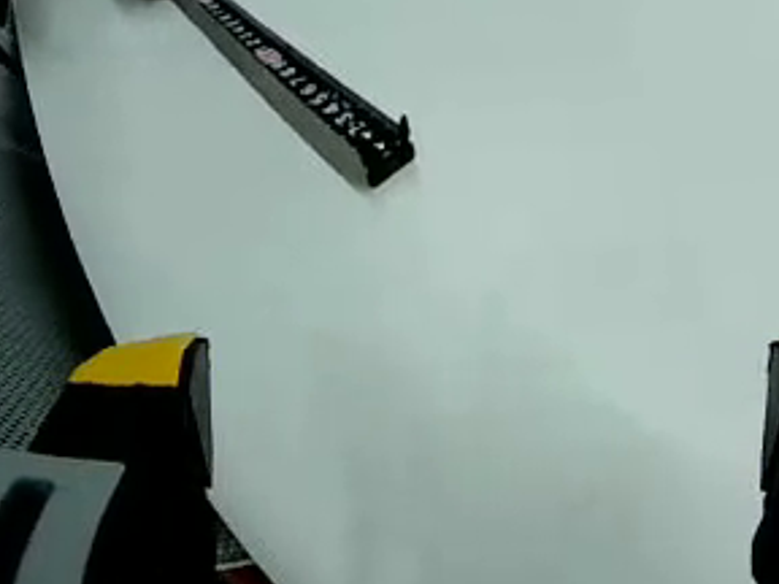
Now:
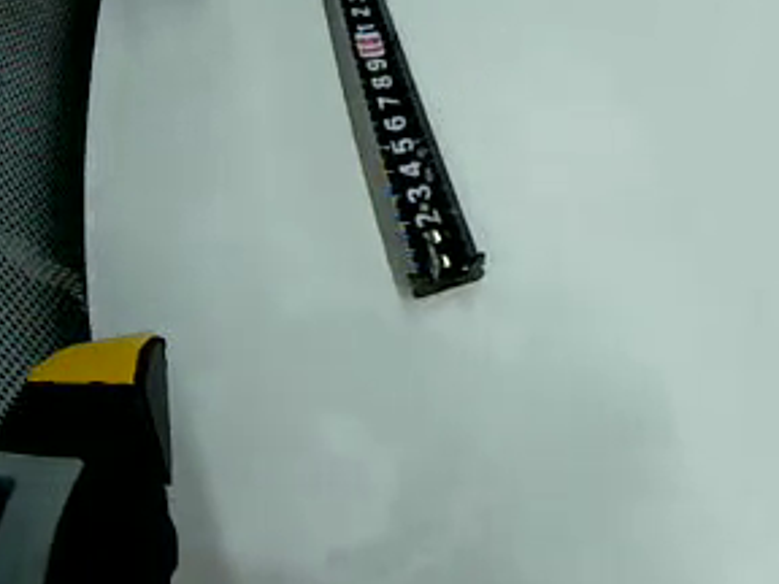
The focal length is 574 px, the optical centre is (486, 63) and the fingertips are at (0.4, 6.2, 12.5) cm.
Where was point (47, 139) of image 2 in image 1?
[16, 217]
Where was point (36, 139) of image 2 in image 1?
[7, 218]
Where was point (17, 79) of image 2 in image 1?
out of view
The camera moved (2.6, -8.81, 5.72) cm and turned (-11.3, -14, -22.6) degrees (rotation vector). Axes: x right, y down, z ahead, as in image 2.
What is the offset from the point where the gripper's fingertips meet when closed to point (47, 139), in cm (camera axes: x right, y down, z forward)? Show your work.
Match in image 1: (16, 217)
Lens distortion: too large to triangulate
Estimated depth ≈ 21.5 cm
Right of the camera ≈ -21.1 cm
Down from the camera ≈ 3.6 cm
Offset = (right, down, depth) - fingertips = (-21.1, 3.6, 21.5) - (0.4, 6.2, 12.5) = (-21.5, -2.6, 9.0) cm
Between the fingers? no
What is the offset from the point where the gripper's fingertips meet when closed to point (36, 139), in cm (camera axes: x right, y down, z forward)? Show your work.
Match in image 1: (7, 218)
Lens distortion: too large to triangulate
Estimated depth ≈ 20.8 cm
Right of the camera ≈ -21.3 cm
Down from the camera ≈ 3.6 cm
Offset = (right, down, depth) - fingertips = (-21.3, 3.6, 20.8) - (0.4, 6.2, 12.5) = (-21.7, -2.6, 8.3) cm
Between the fingers? no
